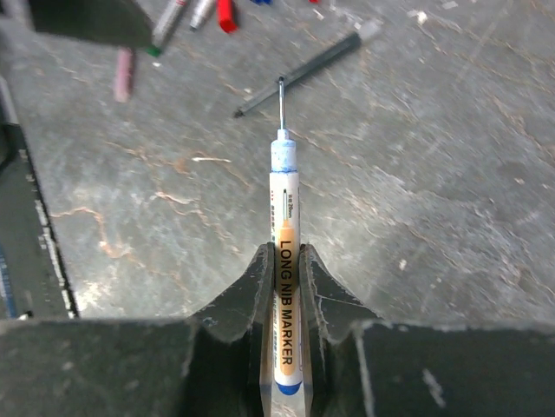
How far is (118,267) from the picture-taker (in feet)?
0.968

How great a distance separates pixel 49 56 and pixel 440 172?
417 millimetres

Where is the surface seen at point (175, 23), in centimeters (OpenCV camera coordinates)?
(-9.0, -16.4, 33.6)

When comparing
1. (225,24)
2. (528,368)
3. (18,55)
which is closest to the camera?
(528,368)

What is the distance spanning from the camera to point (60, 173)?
13.91 inches

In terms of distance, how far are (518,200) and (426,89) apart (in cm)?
8.4

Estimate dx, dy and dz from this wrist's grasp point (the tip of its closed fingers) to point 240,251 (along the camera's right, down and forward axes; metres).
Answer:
(-0.029, 0.011, 0.103)

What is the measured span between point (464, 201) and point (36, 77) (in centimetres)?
44.0

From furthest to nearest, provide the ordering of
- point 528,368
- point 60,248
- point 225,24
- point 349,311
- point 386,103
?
point 60,248 → point 225,24 → point 386,103 → point 349,311 → point 528,368

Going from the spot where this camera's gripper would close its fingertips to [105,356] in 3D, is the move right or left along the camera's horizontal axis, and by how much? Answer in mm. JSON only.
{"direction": "left", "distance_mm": 20}

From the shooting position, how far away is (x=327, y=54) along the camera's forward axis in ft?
0.838

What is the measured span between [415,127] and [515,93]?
2.18 inches

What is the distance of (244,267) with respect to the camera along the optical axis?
0.248 meters

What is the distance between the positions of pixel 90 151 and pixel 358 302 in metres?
0.323

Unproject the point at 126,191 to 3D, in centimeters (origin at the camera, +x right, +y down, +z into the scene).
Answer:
(-12.3, -1.4, 31.1)

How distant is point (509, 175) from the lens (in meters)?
0.194

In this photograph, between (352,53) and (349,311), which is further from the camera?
(352,53)

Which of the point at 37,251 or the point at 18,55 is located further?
the point at 18,55

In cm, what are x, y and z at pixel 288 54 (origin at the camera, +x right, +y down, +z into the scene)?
(0.8, -11.3, 27.5)

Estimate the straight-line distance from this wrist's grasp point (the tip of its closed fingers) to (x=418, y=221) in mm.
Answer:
96

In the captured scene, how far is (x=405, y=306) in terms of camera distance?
0.659 feet

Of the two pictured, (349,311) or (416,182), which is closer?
(349,311)

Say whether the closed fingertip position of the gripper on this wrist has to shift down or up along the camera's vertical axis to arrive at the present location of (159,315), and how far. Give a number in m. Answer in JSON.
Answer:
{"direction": "down", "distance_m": 0.058}

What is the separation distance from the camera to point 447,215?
202 millimetres

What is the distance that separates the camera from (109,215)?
312mm

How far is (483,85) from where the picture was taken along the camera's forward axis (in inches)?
8.29

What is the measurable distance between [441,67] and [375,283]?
0.137 metres
